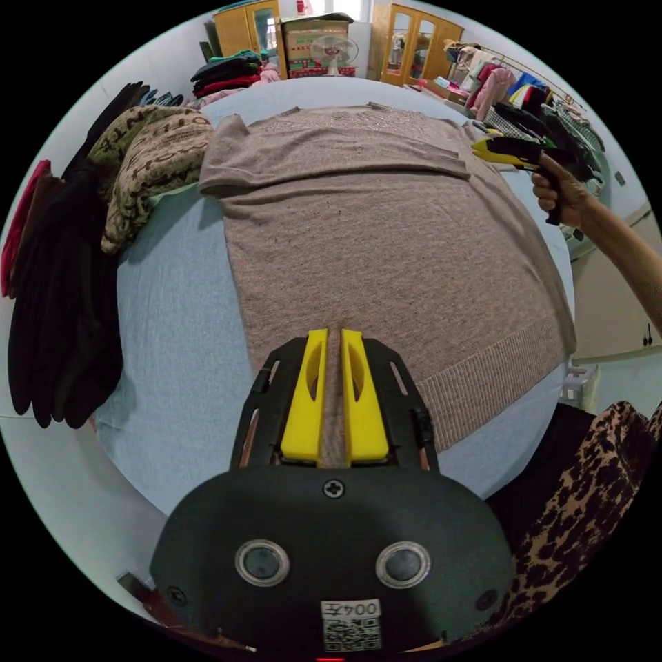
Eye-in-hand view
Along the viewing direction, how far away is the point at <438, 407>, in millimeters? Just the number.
176

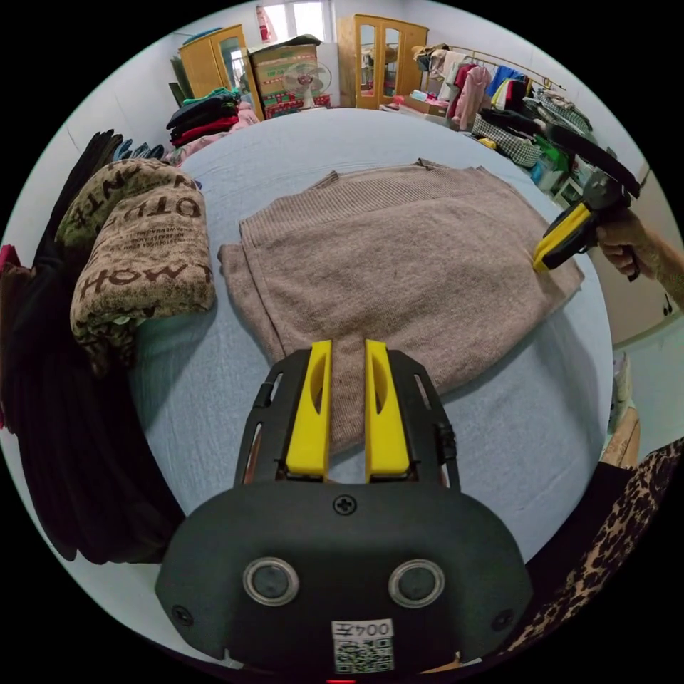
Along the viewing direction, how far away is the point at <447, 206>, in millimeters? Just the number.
225

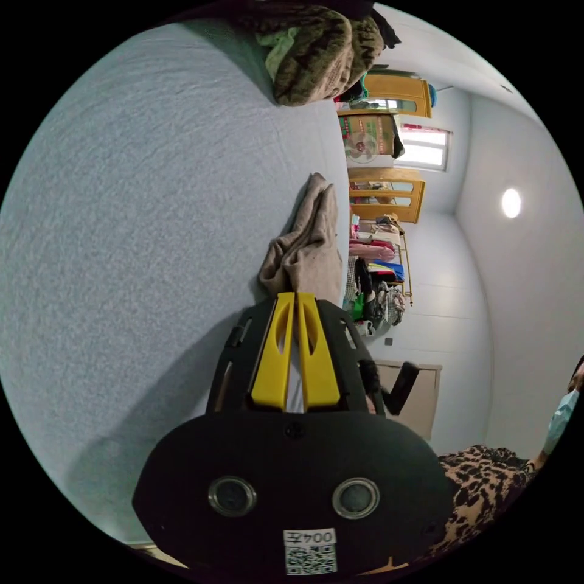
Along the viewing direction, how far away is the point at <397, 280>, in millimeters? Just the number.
2181

